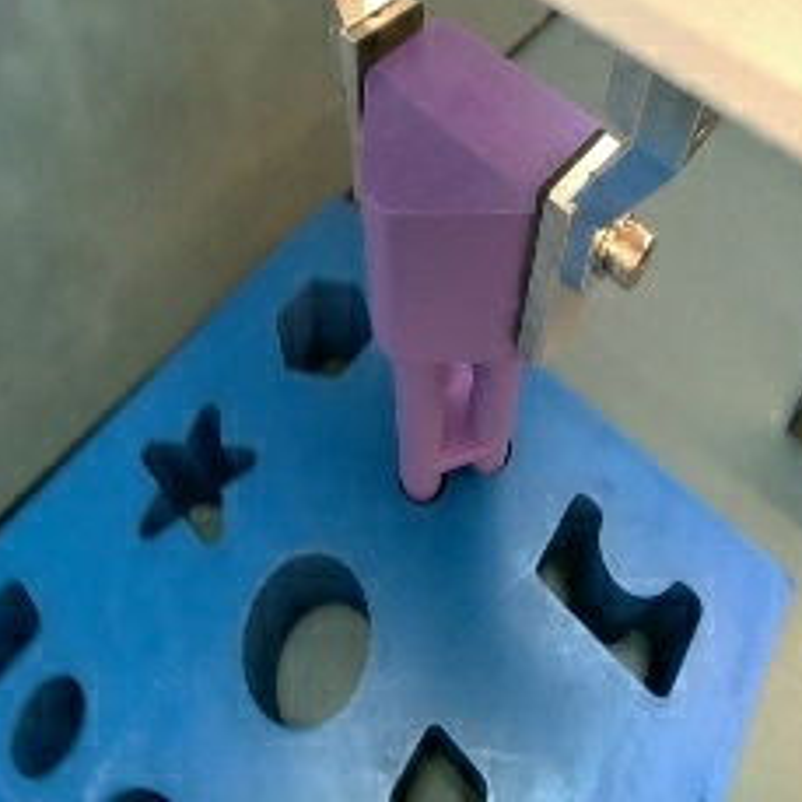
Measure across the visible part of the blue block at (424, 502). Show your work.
True size ≈ 25.0 cm
Edge pixels: (29, 502), (698, 502)
Size in the image = 698 - 29 = 669 px
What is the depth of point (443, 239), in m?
0.118
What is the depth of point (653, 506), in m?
0.201
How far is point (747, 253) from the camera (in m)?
0.319
